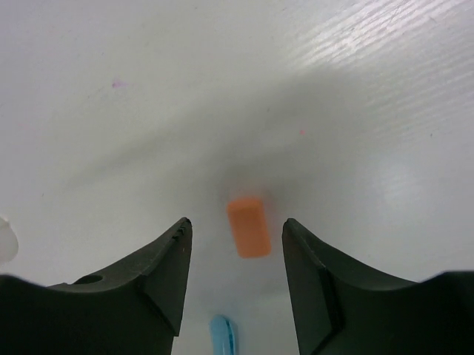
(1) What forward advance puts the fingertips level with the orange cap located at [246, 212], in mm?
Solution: 34mm
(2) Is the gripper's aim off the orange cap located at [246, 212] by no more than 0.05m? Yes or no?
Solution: yes
